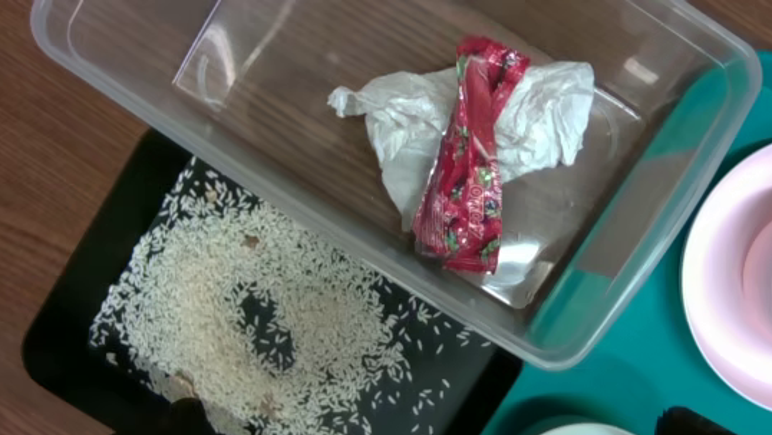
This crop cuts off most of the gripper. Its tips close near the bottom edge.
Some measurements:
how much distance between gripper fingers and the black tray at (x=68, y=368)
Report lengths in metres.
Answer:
0.333 metres.
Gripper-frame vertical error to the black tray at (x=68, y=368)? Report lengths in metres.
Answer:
In the gripper frame, the vertical correction needed to align with the black tray at (x=68, y=368) is 0.132 metres down.
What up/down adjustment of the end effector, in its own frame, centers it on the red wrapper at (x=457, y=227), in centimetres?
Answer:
In the gripper's own frame, the vertical correction needed to align with the red wrapper at (x=457, y=227) is 3.0 centimetres down.
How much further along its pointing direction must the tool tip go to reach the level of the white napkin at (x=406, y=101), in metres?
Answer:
Approximately 0.202 metres.
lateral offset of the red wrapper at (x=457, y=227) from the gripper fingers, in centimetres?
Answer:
My estimate is 1.3 centimetres to the right.
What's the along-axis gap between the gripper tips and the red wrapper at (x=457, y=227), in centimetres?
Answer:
18.0 centimetres ahead.
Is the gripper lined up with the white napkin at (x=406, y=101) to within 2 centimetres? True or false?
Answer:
False
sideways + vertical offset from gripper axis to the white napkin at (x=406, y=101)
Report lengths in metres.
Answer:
Go 0.016 metres to the left and 0.037 metres up.
